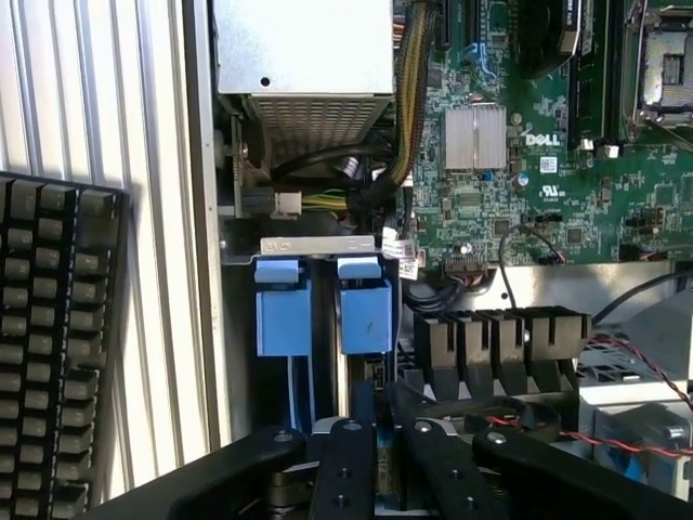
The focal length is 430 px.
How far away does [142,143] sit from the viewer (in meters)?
0.309

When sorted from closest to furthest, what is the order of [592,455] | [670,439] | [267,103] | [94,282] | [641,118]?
[267,103] < [670,439] < [592,455] < [94,282] < [641,118]

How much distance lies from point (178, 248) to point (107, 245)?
48 millimetres

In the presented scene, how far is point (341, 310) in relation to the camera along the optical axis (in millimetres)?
171

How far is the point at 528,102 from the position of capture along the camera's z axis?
0.309 metres

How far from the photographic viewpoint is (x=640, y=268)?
34.4cm

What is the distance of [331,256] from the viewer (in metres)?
0.175

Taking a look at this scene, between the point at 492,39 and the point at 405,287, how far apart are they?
0.618 ft

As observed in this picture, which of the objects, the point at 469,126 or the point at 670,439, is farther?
the point at 469,126

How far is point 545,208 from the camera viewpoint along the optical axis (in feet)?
1.047

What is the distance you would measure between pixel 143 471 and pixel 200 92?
1.044ft

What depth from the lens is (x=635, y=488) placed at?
0.081 m

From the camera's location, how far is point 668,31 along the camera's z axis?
0.311 m

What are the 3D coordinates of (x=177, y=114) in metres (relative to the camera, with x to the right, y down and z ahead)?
(-0.123, -0.110, 0.309)

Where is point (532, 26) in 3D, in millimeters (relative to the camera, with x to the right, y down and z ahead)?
(118, -151, 268)

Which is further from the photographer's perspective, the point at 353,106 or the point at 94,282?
the point at 94,282

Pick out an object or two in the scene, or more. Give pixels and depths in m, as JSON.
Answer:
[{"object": "disk", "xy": [365, 312], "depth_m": 0.171}, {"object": "black keyboard", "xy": [54, 346], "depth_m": 0.284}, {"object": "small ribbed silver heat sink", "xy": [474, 137], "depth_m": 0.300}]

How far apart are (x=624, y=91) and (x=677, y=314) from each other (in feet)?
0.551
